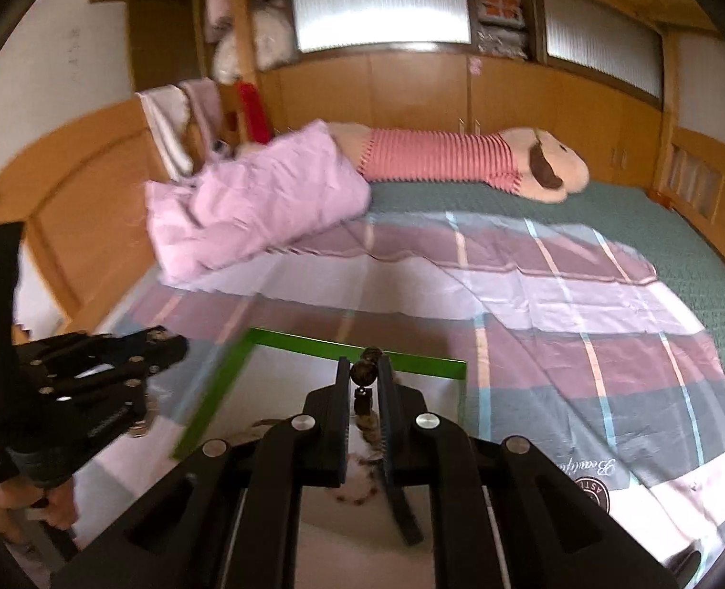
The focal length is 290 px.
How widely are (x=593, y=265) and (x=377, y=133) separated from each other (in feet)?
2.605

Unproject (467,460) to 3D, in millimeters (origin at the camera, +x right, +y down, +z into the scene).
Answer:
(26, 42, 62)

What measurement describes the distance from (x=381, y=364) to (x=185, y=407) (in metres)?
0.376

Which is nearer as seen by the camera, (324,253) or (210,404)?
(210,404)

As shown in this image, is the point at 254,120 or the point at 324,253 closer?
the point at 324,253

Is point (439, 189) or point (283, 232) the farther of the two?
point (439, 189)

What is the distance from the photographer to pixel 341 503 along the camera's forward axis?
0.250 metres

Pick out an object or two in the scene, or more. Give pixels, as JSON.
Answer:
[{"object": "dark wooden bead bracelet", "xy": [363, 372]}]

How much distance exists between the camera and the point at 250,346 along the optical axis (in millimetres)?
372

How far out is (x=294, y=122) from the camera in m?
1.067

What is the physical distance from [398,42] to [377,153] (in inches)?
20.70

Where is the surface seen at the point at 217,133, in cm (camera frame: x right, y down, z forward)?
(-46.7, -51.5, 75.7)

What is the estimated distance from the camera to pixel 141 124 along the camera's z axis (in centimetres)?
48.2

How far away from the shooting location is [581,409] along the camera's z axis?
283mm

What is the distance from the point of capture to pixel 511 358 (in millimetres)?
358

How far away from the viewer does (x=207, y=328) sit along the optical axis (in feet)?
1.538

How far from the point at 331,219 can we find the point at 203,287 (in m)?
0.332

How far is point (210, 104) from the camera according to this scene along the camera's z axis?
2.246 feet
